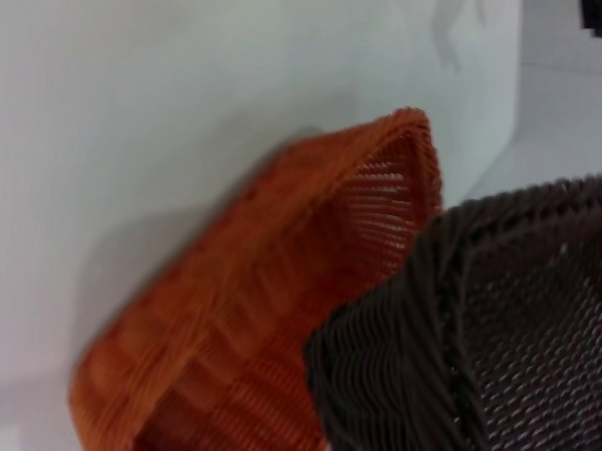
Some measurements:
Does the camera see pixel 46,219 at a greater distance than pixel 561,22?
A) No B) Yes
A)
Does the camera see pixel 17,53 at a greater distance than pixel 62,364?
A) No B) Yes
A)
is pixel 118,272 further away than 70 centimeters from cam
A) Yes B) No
B)
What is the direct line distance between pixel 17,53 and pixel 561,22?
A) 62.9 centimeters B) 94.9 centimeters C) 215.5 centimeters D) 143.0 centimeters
A)
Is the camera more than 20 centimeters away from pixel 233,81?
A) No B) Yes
B)
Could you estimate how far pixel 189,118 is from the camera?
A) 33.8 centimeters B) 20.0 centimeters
A)
